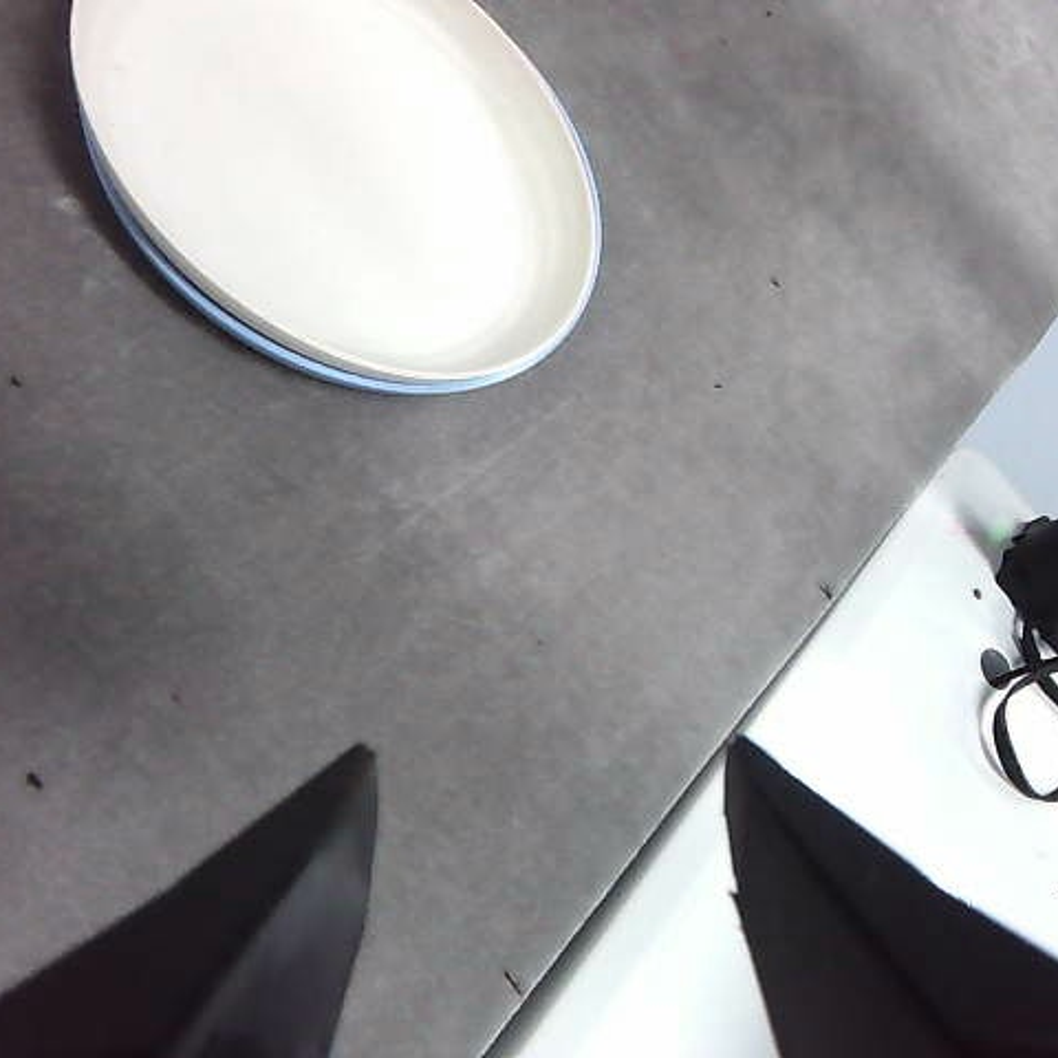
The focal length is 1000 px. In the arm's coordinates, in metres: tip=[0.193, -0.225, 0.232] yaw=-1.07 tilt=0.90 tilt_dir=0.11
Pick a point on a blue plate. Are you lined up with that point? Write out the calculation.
Blue plate: at (241, 331)
Going straight down, the gripper lands at: (246, 918)
Offset right in the picture ≈ -0.030 m
Offset up in the picture ≈ 0.182 m
Picture right, in the arm's axes = (cos(yaw), sin(yaw)) = (cos(-1.07), sin(-1.07)) = (0.480, -0.877)
Picture up, in the arm's axes = (-sin(yaw), cos(yaw)) = (0.877, 0.480)
Move = offset right × picture right + offset up × picture up = -0.030 × (0.480, -0.877) + 0.182 × (0.877, 0.480) = (0.145, 0.114) m
New position = tip + move = (0.193, -0.225) + (0.145, 0.114) = (0.338, -0.111) m
Length of the move = √(0.145² + 0.114²) = 0.184 m
Lined up (within 0.02 m)? 0.184 ≥ 0.02, so no
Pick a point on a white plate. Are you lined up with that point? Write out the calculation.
White plate: at (336, 181)
Going straight down, the gripper lands at: (246, 918)
Offset right in the picture ≈ -0.004 m
Offset up in the picture ≈ 0.266 m
Picture right, in the arm's axes = (cos(yaw), sin(yaw)) = (cos(-1.07), sin(-1.07)) = (0.480, -0.877)
Picture up, in the arm's axes = (-sin(yaw), cos(yaw)) = (0.877, 0.480)
Move = offset right × picture right + offset up × picture up = -0.004 × (0.480, -0.877) + 0.266 × (0.877, 0.480) = (0.231, 0.131) m
New position = tip + move = (0.193, -0.225) + (0.231, 0.131) = (0.424, -0.094) m
Length of the move = √(0.231² + 0.131²) = 0.266 m
Lined up (within 0.02 m)? 0.266 ≥ 0.02, so no
